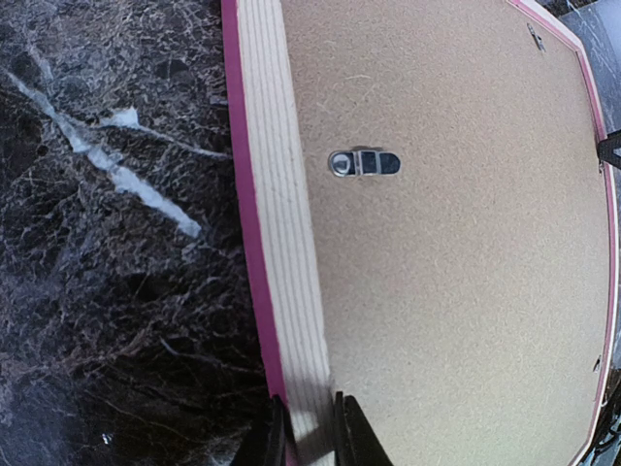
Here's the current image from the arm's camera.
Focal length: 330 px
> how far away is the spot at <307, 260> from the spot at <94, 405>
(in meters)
That's roughly 0.080 meters.
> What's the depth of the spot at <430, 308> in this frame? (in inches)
Looks like 4.7 inches.
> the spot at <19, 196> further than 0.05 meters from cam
yes
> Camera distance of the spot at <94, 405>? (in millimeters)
79 millimeters from the camera.
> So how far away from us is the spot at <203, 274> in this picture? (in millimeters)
It's about 95 millimeters away.
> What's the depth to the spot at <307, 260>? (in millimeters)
I'd say 88 millimeters.
